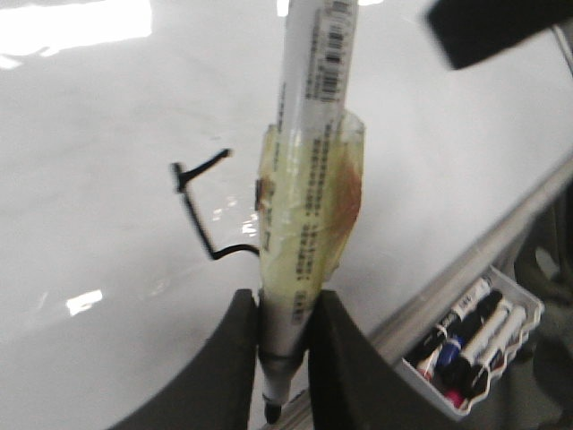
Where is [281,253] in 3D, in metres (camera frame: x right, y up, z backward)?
(-0.001, -0.013, -0.105)

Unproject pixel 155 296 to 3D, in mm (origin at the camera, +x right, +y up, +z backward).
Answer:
(-47, -36, -159)

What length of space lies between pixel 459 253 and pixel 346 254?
10.4cm

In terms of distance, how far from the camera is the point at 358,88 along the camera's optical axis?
0.826 ft

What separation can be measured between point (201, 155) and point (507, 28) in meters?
0.116

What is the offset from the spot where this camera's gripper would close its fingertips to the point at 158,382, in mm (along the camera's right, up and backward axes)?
(-44, -31, -39)

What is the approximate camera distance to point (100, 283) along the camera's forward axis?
0.489ft

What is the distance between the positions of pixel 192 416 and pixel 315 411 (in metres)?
0.045

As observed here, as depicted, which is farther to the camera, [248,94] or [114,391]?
[248,94]

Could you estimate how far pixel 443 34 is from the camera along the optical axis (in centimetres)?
13.7

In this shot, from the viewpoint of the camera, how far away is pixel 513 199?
34.2 centimetres

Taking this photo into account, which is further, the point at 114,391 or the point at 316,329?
the point at 114,391

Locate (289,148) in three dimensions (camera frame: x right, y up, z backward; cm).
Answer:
(0.1, 1.1, -9.8)

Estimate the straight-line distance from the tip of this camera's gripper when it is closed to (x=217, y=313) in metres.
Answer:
0.064

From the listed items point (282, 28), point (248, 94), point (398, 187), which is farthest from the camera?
point (398, 187)

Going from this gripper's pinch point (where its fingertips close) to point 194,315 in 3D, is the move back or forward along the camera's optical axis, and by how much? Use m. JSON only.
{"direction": "forward", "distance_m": 0.051}

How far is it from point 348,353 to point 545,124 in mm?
412

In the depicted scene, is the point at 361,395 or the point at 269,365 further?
the point at 269,365

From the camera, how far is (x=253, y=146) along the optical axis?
0.652ft

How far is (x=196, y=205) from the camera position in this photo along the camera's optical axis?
0.577ft

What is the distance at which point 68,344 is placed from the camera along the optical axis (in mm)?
140

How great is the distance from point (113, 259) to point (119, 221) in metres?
0.013

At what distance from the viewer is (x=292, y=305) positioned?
11.0cm

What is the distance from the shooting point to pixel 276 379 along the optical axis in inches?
4.60

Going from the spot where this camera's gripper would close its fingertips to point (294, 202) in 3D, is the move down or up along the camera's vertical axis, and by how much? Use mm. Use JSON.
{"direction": "up", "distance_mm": 32}

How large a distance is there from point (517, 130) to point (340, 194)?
32.9 centimetres

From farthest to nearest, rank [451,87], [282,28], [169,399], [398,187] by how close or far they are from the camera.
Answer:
1. [451,87]
2. [398,187]
3. [282,28]
4. [169,399]
